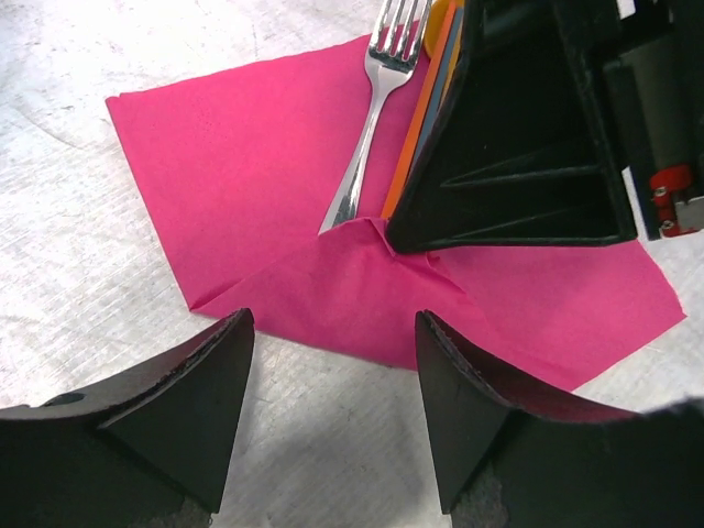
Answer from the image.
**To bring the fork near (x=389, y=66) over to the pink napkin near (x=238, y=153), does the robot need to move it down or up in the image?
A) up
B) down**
B

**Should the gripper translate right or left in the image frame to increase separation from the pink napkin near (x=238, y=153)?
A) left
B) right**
B

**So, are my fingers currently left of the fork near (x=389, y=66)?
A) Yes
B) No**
A

